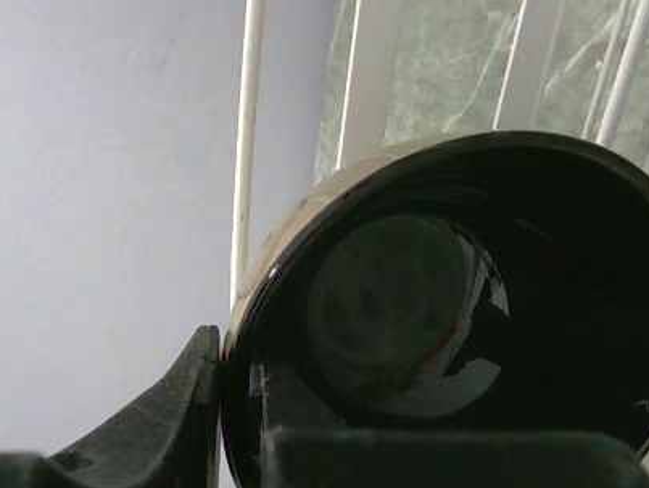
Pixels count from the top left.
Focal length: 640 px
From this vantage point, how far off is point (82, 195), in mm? approx. 601 mm
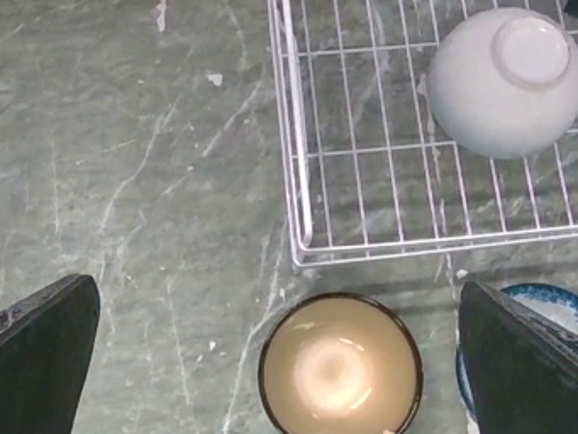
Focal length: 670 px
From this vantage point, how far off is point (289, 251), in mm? approx. 531 mm
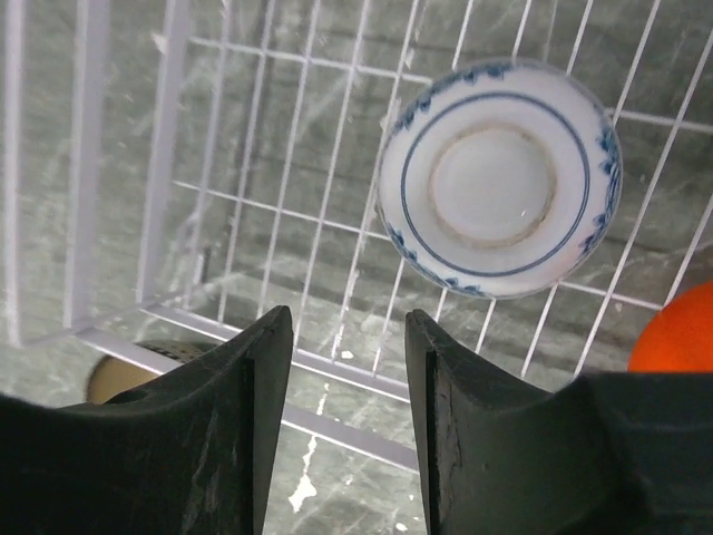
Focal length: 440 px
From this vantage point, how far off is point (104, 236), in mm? approx. 357 mm
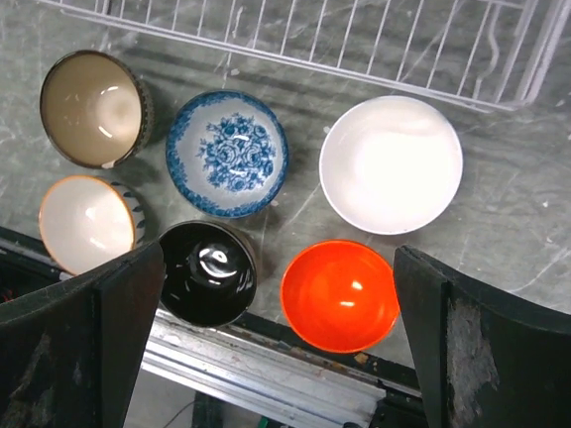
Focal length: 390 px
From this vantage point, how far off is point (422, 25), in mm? approx. 356 mm
